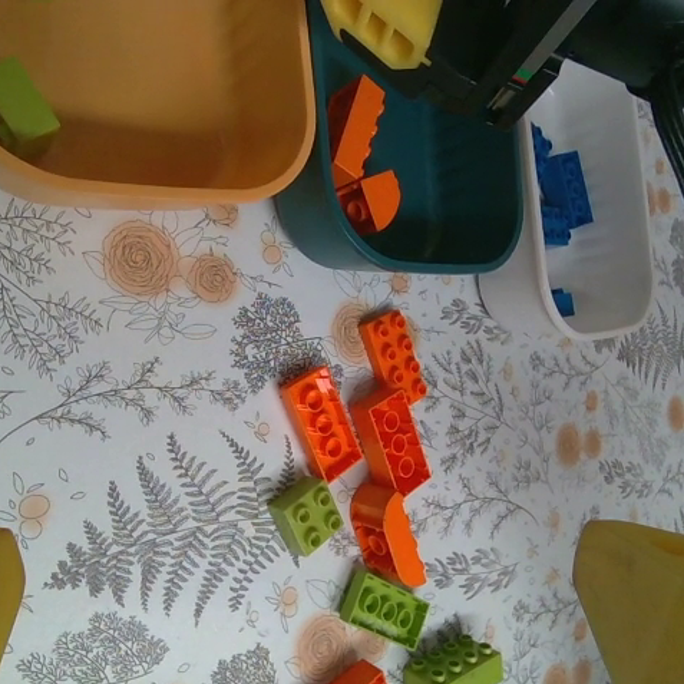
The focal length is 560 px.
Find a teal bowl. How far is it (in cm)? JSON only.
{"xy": [456, 225], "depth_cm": 39.3}
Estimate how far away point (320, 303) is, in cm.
35.0
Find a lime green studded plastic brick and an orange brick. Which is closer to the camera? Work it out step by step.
Lime green studded plastic brick: at (465, 663), depth ≈ 37.0 cm
Orange brick: at (313, 402), depth ≈ 33.3 cm
Comparison: 33.3 < 37.0
Answer: orange brick
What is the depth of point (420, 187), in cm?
40.1
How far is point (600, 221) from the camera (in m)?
0.484
